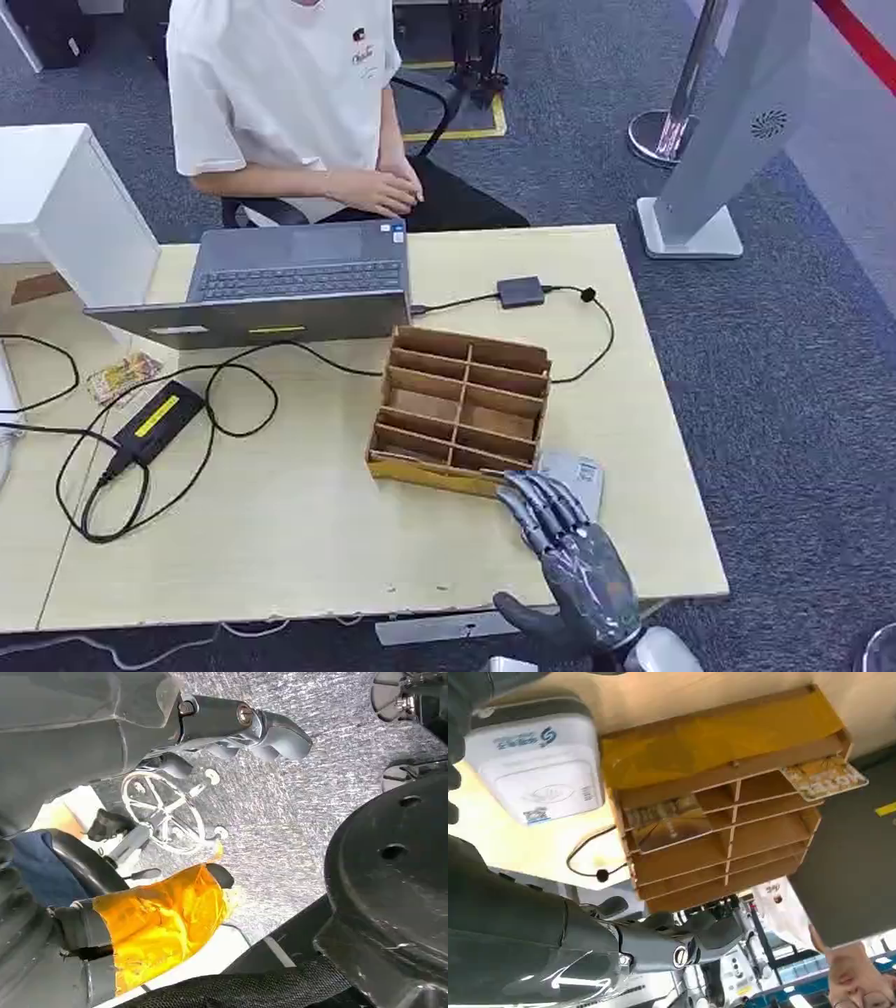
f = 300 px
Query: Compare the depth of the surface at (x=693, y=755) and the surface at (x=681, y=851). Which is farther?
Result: Looks like the surface at (x=681, y=851).
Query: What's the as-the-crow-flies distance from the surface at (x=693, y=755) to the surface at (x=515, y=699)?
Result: Straight line: 5.1 in.
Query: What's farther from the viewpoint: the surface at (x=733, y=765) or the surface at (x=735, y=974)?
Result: The farther one is the surface at (x=735, y=974).
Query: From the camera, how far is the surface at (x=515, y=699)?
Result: Its depth is about 7.5 in.
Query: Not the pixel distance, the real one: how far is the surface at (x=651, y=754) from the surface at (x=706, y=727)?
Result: Somewhere around 2.1 in.
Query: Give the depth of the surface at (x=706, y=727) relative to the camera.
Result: Around 10.0 in.
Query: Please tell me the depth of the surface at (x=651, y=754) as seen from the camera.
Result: The depth is 9.5 in.
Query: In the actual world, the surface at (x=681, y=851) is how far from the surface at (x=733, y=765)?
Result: About 4.4 in apart.
